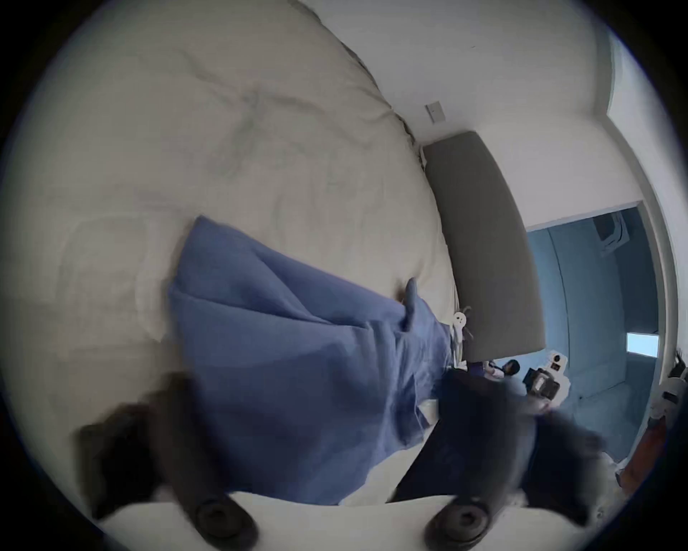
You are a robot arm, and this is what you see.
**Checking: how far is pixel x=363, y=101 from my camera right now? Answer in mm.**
391 mm from the camera.

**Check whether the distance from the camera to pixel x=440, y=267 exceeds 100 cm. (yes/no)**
no

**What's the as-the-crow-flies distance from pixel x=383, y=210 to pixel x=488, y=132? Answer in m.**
About 1.564 m apart.

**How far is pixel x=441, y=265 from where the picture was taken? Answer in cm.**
Depth: 73.0 cm.

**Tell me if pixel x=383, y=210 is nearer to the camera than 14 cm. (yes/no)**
no

